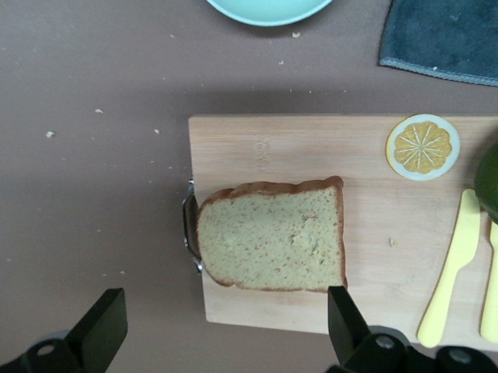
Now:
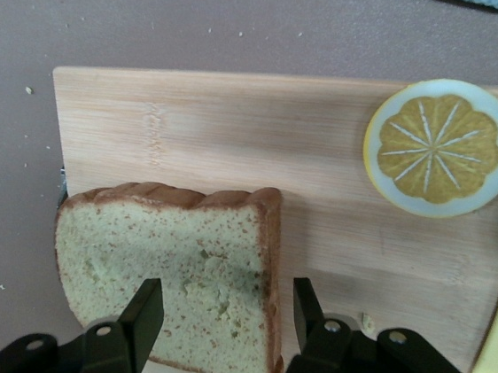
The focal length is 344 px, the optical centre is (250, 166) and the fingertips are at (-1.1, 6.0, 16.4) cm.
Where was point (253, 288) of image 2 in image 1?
[333, 232]
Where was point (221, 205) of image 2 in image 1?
[314, 189]
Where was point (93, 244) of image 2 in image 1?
[227, 223]
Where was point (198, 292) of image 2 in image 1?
[299, 241]
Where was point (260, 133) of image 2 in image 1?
[329, 147]
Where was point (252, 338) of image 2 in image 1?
[331, 262]
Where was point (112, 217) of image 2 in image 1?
[242, 205]
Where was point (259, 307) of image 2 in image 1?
[336, 242]
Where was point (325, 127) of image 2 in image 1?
[365, 140]
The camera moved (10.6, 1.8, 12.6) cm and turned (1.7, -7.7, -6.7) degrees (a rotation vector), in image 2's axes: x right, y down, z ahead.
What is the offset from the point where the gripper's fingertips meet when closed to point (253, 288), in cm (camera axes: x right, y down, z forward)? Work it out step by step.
In image 1: (333, 232)
Lens distortion: small
Without the rotation = (333, 232) rotated by (-1.7, 7.7, 6.7) degrees = (375, 258)
Shift in x = 375 − 253 = 122 px
Pixels from centre = 375 − 250 = 125 px
Depth = (focal length × move right − pixels from centre × move ahead) ÷ shift = (344 × 10.6 − 125 × 12.6) ÷ 122 = (3646.4 − 1575) ÷ 122 = 2071.4 ÷ 122 = 17.0 cm
Right of the camera = (x − centre x) × depth ÷ focal length = (253 − 250) × 17.0 ÷ 344 = 0.1 cm
Down from the camera = (y − centre y) × depth ÷ focal length = (288 − 166) × 17.0 ÷ 344 = 6.0 cm
From the fingertips = (right, down, depth) − fingertips = (0.1, 6.0, 17.0) − (-1.1, 6.0, 16.4) = (1.2, 0.0, 0.6) cm
Between the fingers? maybe
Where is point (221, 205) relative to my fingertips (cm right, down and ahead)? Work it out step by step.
In image 1: (314, 189)
Lens distortion: small
Without the rotation = (314, 189) rotated by (-1.7, 7.7, 6.7) degrees = (360, 211)
Shift in x = 360 − 221 = 139 px
Pixels from centre = 360 − 250 = 110 px
Depth = (focal length × move right − pixels from centre × move ahead) ÷ shift = (344 × 10.6 − 110 × 12.6) ÷ 139 = (3646.4 − 1386) ÷ 139 = 2260.4 ÷ 139 = 16.3 cm
Right of the camera = (x − centre x) × depth ÷ focal length = (221 − 250) × 16.3 ÷ 344 = -1.4 cm
Down from the camera = (y − centre y) × depth ÷ focal length = (205 − 166) × 16.3 ÷ 344 = 1.8 cm
From the fingertips = (right, down, depth) − fingertips = (-1.4, 1.8, 16.3) − (-1.1, 6.0, 16.4) = (-0.3, -4.2, -0.1) cm
Between the fingers? no
